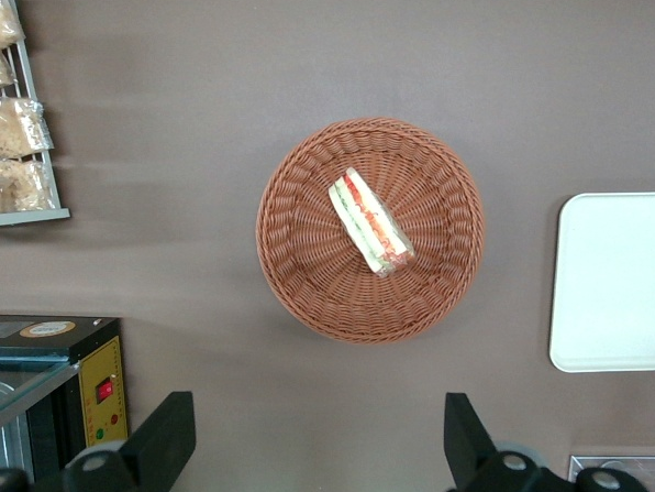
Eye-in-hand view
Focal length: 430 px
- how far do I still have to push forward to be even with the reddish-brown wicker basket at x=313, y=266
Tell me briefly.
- About 43.8 cm, forward only.
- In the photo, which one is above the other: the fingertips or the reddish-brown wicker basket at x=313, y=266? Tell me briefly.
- In the photo, the reddish-brown wicker basket at x=313, y=266 is above the fingertips.
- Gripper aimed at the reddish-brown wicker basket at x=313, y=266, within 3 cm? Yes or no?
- No
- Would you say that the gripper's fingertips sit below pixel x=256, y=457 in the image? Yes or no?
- No.
